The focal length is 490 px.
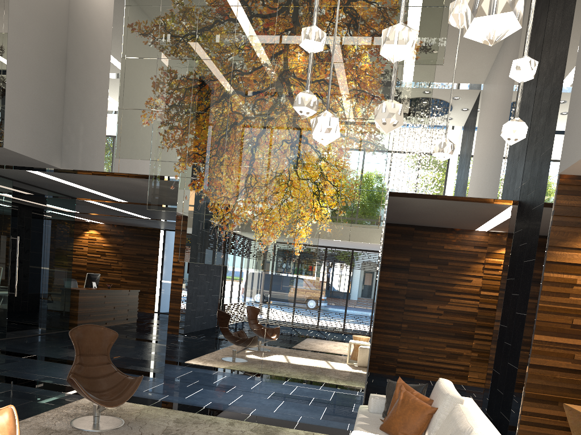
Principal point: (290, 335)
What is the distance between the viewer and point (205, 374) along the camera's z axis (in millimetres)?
6802

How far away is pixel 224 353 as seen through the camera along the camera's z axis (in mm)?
6723

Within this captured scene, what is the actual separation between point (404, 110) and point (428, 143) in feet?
1.66

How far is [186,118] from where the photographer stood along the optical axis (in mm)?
5581

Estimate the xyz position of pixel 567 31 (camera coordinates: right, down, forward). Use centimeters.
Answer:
(270, -296, 477)

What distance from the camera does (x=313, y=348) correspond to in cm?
648

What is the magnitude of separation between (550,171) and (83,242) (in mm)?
15305

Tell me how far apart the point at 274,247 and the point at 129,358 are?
3874 millimetres

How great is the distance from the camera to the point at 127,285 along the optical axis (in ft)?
53.9

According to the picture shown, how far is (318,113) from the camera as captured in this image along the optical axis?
209 inches

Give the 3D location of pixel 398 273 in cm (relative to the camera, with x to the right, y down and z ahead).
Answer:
(198, -114, 903)

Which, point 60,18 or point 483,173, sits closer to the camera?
point 483,173

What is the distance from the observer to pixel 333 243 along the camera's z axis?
248 inches

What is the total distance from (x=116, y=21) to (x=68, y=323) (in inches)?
237

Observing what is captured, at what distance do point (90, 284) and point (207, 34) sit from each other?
7928 millimetres

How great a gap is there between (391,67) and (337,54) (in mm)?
587

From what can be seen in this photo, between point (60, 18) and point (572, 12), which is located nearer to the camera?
point (572, 12)

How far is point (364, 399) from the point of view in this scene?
265 inches

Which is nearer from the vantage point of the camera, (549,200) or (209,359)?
(549,200)

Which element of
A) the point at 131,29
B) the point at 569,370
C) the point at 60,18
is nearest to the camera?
the point at 569,370

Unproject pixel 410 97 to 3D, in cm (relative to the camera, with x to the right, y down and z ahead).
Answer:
(146, -290, 597)

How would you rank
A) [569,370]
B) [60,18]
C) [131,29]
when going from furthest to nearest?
[60,18] > [131,29] > [569,370]

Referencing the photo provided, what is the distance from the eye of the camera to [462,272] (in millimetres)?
8797
